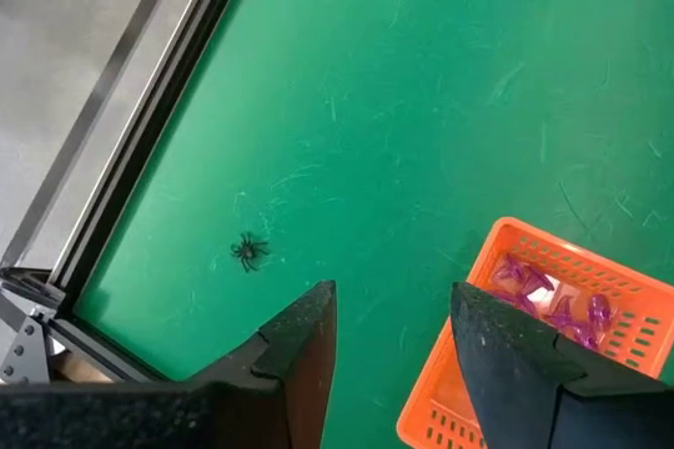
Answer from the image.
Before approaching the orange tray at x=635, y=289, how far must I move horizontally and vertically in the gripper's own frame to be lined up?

Move the gripper 6.2 inches right and 2.4 inches down.

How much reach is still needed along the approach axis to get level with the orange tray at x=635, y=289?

The orange tray at x=635, y=289: 4.7 inches.

